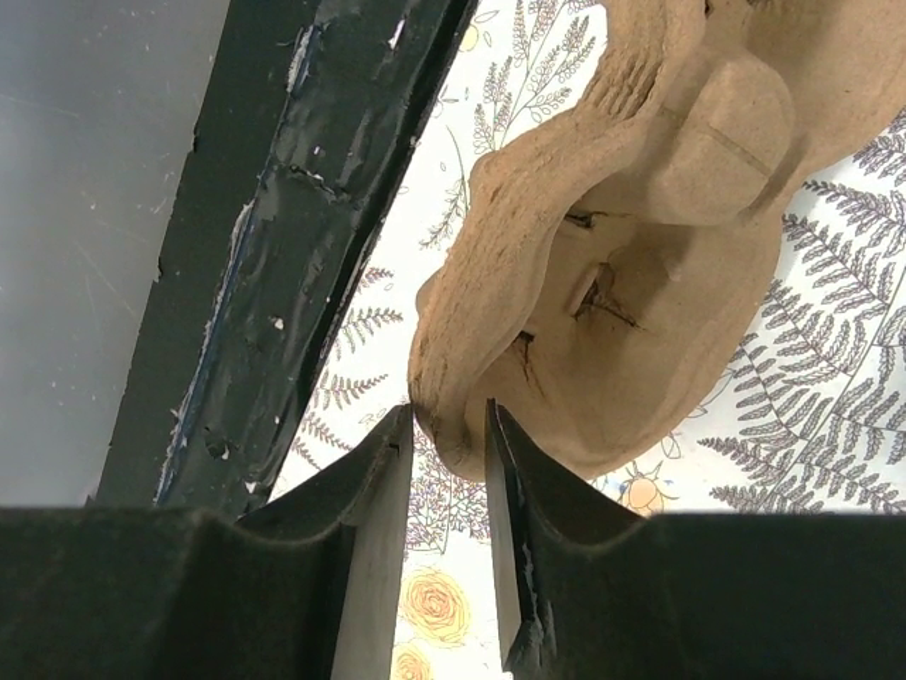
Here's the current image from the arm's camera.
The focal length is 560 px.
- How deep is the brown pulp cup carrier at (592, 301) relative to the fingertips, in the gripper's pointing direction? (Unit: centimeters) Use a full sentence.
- The gripper's remaining advance to be level with the brown pulp cup carrier at (592, 301) is 5.2 cm.
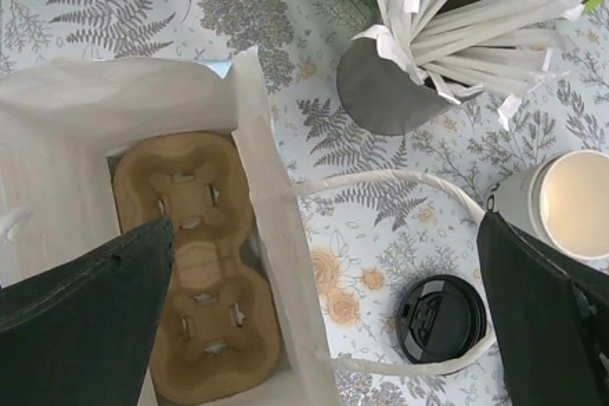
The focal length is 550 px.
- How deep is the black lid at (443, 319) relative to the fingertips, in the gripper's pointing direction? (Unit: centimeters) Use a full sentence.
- The gripper's remaining advance to be level with the black lid at (443, 319) is 13.7 cm.
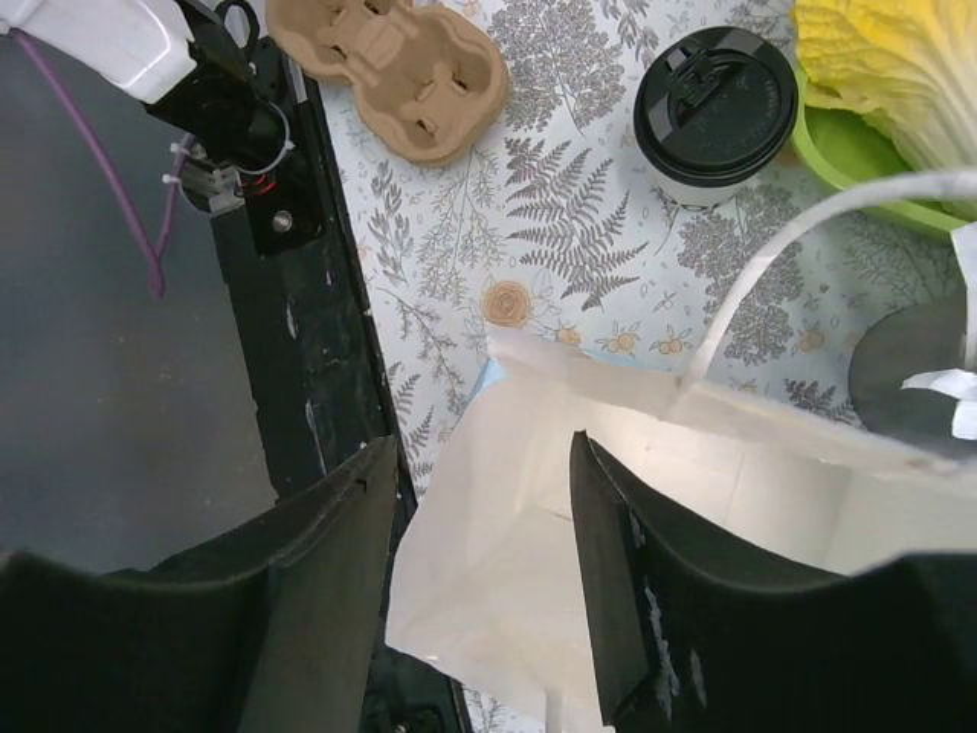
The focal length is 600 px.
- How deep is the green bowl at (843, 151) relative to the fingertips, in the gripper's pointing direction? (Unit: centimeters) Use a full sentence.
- The gripper's remaining advance to be level with the green bowl at (843, 151) is 31.0 cm.
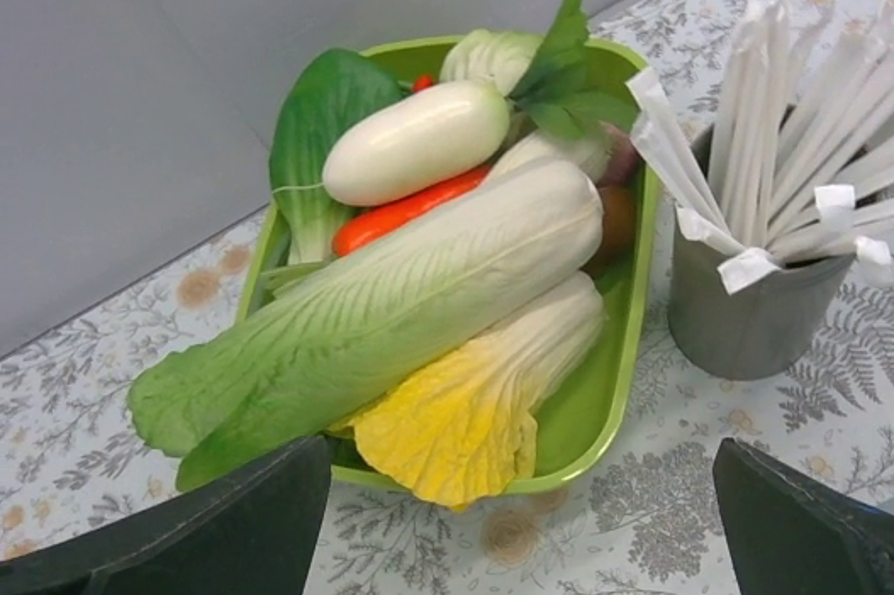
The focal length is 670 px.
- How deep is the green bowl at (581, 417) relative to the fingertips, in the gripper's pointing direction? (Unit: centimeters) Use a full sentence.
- The gripper's remaining advance to be level with the green bowl at (581, 417) is 19.9 cm.
